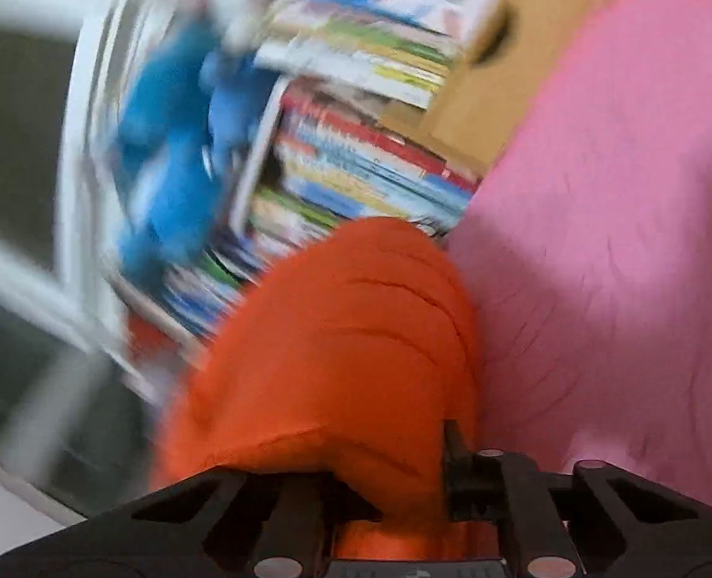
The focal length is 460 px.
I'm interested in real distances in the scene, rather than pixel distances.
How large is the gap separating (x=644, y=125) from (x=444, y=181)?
0.929 feet

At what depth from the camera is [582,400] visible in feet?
0.547

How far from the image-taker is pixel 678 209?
6.00 inches

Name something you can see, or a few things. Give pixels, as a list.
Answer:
- orange garment (344,355)

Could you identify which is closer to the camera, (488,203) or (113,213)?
(488,203)

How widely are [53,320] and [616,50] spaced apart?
1.159 metres

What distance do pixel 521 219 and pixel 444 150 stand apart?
0.153 meters

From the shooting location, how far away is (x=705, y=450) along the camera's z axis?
9.8 centimetres

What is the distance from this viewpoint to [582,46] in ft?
1.056

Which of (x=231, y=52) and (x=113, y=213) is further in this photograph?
(x=113, y=213)

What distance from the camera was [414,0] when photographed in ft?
1.139

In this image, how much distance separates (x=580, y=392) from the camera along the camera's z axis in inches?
6.69

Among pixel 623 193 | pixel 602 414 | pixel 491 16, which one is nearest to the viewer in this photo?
pixel 602 414

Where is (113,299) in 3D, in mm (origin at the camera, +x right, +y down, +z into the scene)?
(-536, 14, 930)

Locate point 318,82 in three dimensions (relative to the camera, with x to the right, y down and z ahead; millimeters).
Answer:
(-42, -210, 443)

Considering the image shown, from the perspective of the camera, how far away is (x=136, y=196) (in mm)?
560

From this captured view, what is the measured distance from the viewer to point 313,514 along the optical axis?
0.226 feet

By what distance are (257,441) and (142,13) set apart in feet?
2.372
